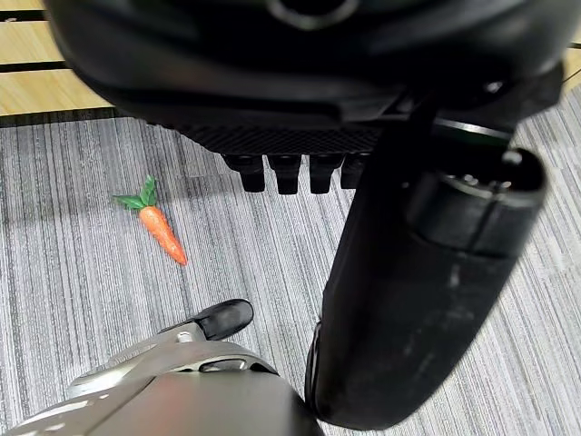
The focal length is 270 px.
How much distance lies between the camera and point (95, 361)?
1.672 ft

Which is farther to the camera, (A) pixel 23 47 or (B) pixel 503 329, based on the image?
(B) pixel 503 329

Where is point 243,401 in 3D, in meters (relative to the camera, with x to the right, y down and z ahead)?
(-0.024, 0.068, 0.108)

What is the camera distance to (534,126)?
97.7 cm

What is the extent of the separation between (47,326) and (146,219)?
0.850ft

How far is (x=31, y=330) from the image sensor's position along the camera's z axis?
1.633 feet

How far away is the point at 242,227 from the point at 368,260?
58.6 cm

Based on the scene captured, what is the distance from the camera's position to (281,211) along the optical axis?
657 mm

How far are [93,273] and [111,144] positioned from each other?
0.916ft

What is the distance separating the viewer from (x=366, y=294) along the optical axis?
0.06m

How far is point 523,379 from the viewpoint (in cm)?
69.6

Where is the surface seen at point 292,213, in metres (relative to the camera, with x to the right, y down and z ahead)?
(-0.030, -0.040, 0.663)

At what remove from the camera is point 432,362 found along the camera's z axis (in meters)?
0.07

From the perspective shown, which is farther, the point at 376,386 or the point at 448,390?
the point at 448,390

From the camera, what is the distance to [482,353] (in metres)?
0.69

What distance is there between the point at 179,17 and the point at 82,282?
2.164 feet

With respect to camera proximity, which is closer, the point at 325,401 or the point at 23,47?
the point at 325,401

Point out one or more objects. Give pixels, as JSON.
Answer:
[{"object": "carrot", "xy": [159, 225]}]
